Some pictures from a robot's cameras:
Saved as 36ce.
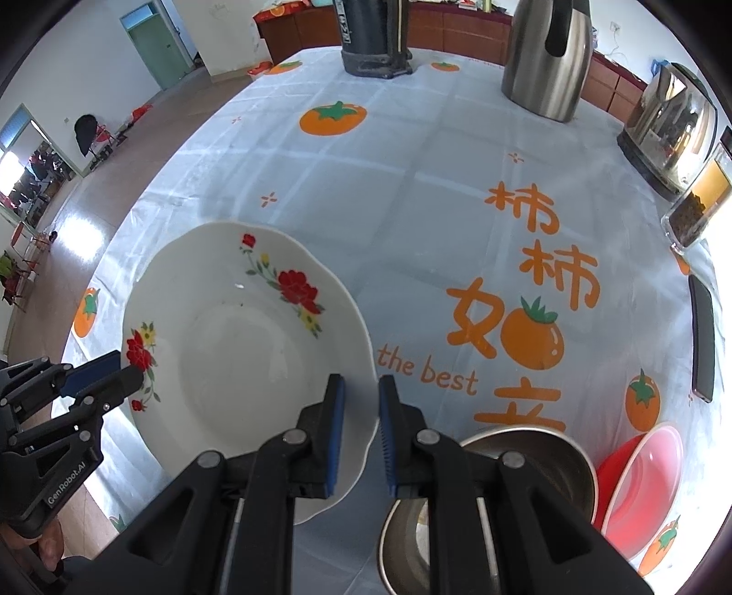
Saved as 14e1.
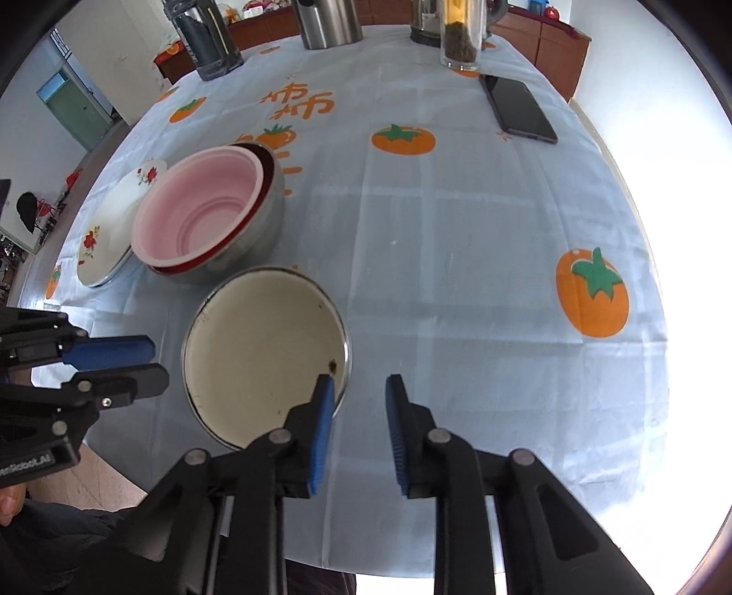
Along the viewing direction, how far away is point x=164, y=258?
180 millimetres
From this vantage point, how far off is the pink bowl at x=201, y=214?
217 millimetres
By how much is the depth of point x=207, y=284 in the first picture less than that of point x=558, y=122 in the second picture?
80 millimetres
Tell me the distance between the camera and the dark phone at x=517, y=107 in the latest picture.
240 millimetres
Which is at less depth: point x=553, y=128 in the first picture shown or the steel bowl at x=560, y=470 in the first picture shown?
the steel bowl at x=560, y=470 in the first picture shown
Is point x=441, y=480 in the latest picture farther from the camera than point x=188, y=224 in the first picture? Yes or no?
no
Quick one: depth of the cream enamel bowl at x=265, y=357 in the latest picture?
191 millimetres
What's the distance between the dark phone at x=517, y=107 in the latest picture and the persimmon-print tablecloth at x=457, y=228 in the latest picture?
235 millimetres
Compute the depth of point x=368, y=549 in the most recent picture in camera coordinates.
138 millimetres
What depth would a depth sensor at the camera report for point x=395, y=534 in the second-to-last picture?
111 millimetres
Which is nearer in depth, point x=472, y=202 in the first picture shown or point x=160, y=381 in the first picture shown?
point x=160, y=381 in the first picture shown
